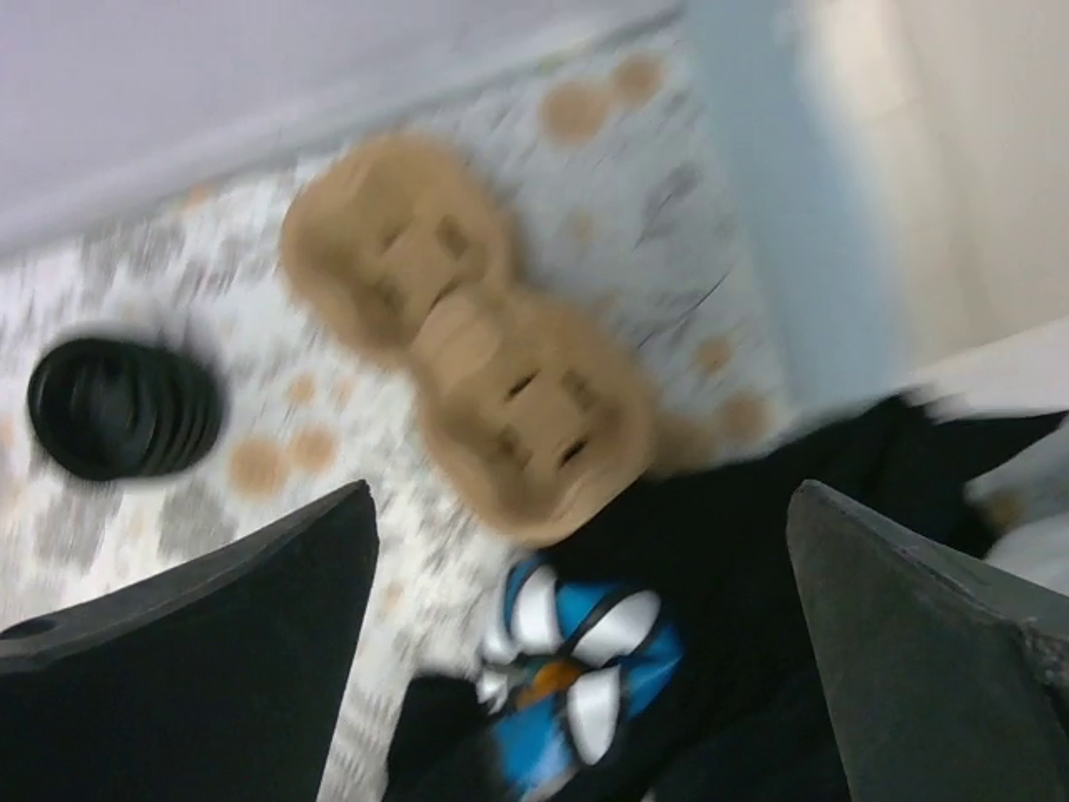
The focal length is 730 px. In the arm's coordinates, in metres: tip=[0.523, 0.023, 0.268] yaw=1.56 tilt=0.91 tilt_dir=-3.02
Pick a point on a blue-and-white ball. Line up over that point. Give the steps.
Blue-and-white ball: pixel (578, 660)
Where the gripper would land: (666, 454)
Offset right in the image ≈ -0.041 m
Offset up in the image ≈ -0.100 m
Image right, in the arm's axes = (cos(yaw), sin(yaw)) = (cos(1.56), sin(1.56)) = (0.011, 1.000)
Image up, in the arm's axes = (-sin(yaw), cos(yaw)) = (-1.000, 0.011)
Move = offset right · image right + offset up · image up = -0.041 · (0.011, 1.000) + (-0.100) · (-1.000, 0.011) = (0.100, -0.042) m
Goal = tip + move = (0.523, 0.023) + (0.100, -0.042) = (0.623, -0.019) m
Distance to move = √(0.100² + (-0.042)²) = 0.108 m
Lined up before the move (within 0.02 m)? 0.108 ≥ 0.02, so no
